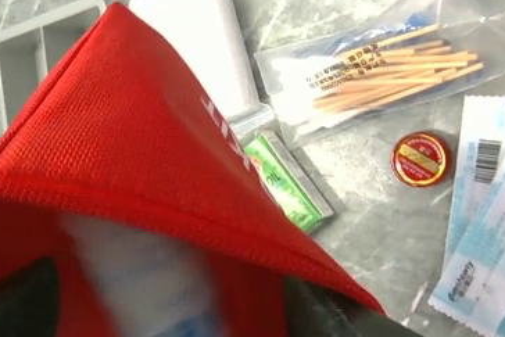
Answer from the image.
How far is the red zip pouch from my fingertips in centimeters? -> About 4.4 cm.
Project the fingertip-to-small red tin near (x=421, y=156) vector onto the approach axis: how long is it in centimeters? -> About 9.5 cm.
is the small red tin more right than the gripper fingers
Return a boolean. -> True
